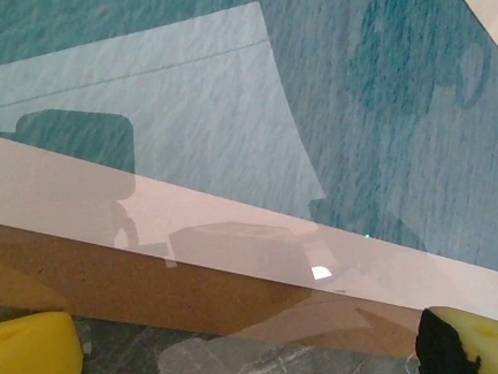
Query: Required end-effector translation to the plain brown board near (106, 284), in mm? Roughly is fine.
Result: To touch the plain brown board near (106, 284), the robot must shift its gripper 29 mm to the left, 9 mm up and 4 mm forward.
